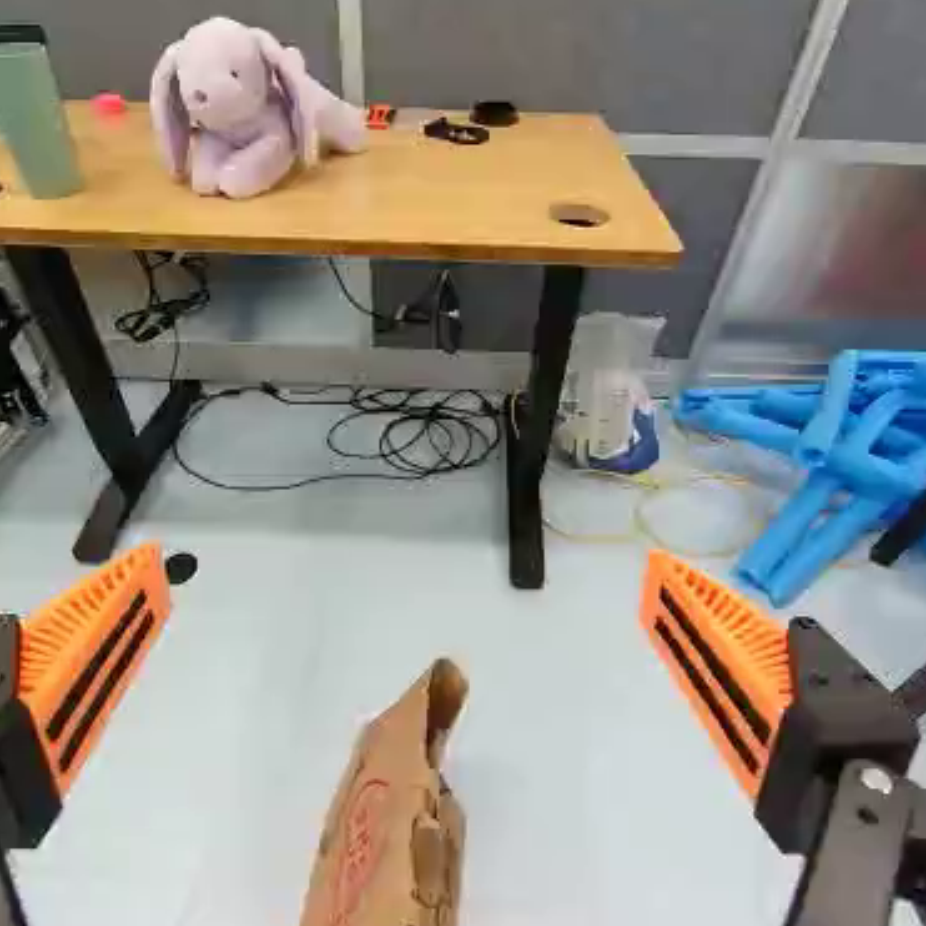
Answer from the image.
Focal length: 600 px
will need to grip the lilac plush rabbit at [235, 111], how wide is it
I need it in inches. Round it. About 8 in.
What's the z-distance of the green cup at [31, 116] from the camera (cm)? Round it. Roughly 73 cm.
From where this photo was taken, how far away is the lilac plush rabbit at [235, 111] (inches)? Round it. Looks like 29 in.
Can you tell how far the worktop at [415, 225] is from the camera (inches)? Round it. Estimated at 29 in.
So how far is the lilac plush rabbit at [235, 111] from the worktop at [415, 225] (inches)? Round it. That's roughly 10 in.
